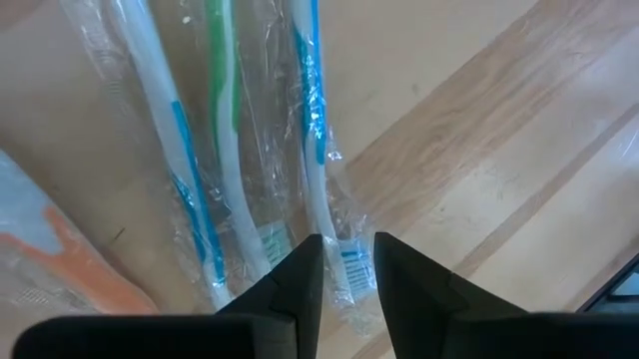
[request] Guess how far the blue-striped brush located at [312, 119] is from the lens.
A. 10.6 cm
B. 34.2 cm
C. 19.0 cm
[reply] A. 10.6 cm
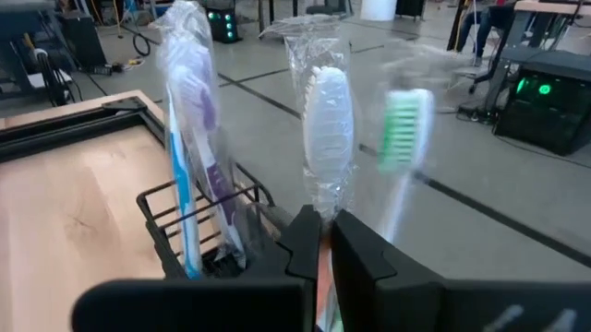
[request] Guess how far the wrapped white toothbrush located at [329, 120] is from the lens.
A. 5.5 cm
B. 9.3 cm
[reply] B. 9.3 cm
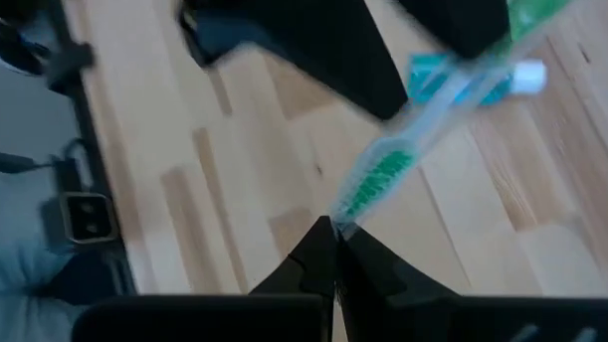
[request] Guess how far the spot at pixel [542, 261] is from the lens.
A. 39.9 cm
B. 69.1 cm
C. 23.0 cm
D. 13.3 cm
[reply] C. 23.0 cm
